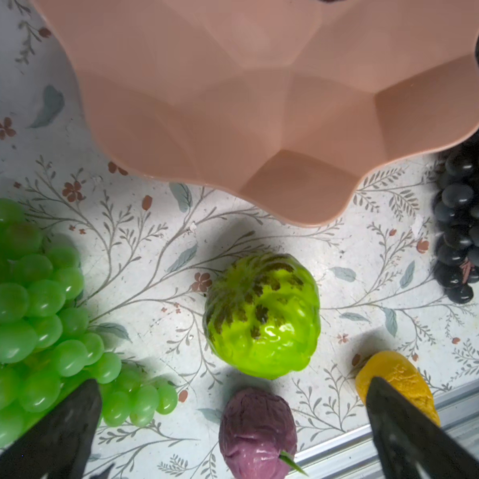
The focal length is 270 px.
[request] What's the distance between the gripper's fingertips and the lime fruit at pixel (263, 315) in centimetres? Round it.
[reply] Distance is 5 cm.
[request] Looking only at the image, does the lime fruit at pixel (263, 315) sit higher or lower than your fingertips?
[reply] The lime fruit at pixel (263, 315) is higher in the image.
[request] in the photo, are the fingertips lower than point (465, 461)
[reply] No.
